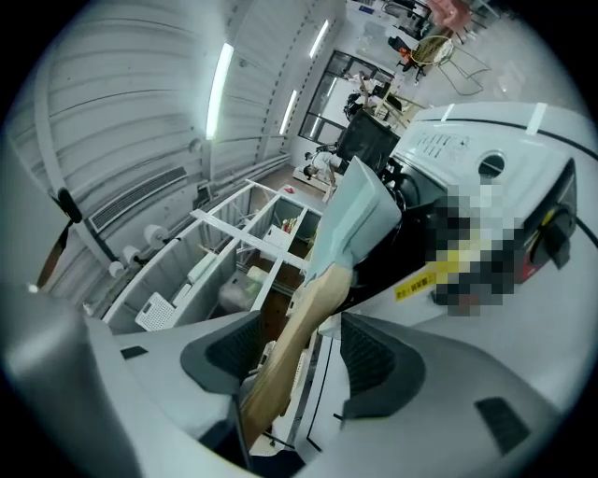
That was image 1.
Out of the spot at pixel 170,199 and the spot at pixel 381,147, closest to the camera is the spot at pixel 381,147.
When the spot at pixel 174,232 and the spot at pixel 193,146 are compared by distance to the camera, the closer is the spot at pixel 193,146.
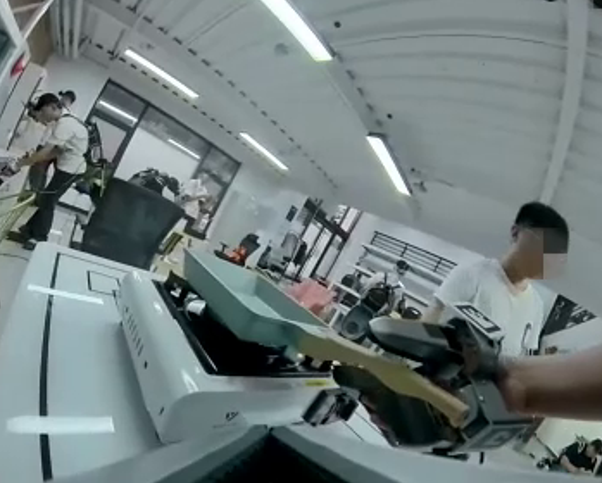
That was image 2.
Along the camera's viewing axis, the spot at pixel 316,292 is 13.1 feet out.
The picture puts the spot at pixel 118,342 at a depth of 0.9 feet.
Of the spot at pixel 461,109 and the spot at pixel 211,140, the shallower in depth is the spot at pixel 461,109.
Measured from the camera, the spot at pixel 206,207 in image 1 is 6.5 feet away.
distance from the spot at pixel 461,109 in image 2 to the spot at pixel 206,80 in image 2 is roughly 10.8 feet
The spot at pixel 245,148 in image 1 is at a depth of 8.7 feet.
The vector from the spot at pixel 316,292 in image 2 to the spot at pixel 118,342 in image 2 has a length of 12.5 feet.
